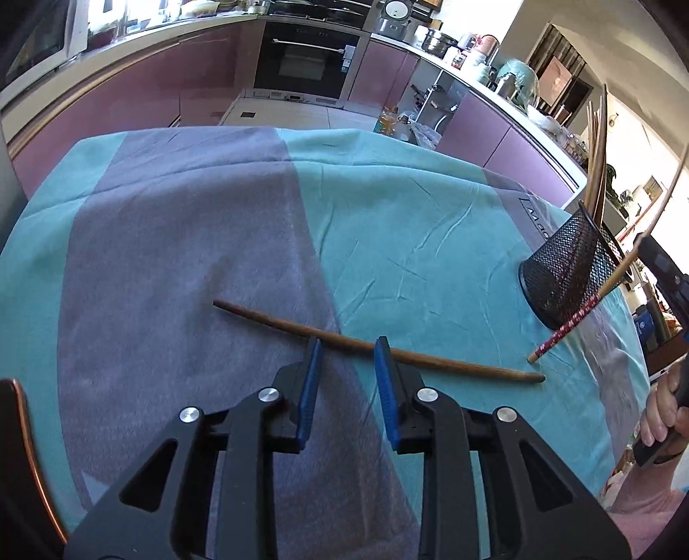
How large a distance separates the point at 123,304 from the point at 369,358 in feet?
0.443

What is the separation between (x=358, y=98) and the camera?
195.4 centimetres

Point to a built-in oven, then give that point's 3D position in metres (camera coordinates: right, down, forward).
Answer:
(306, 60), at (-0.334, -1.764, 1.595)

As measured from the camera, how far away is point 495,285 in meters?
0.197

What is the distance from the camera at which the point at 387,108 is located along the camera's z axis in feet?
6.553

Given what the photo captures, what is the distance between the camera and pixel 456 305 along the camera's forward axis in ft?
0.560

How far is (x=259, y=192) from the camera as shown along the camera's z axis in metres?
0.162

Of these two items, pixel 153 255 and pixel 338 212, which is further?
pixel 338 212

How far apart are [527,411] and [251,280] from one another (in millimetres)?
202

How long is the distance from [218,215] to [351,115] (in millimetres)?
2325

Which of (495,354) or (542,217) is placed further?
(542,217)

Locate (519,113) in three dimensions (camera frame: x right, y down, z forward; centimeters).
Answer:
(66.1, -63.5, 71.1)

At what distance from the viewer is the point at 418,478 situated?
10.2cm

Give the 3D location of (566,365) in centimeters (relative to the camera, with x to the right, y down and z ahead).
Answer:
(20.6, 8.2, 17.5)

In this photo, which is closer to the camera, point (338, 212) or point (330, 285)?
point (330, 285)

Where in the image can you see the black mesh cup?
[569,276]

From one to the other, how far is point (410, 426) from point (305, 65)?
2.397 meters

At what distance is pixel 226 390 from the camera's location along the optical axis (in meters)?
0.102

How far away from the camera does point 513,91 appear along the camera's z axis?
912 millimetres
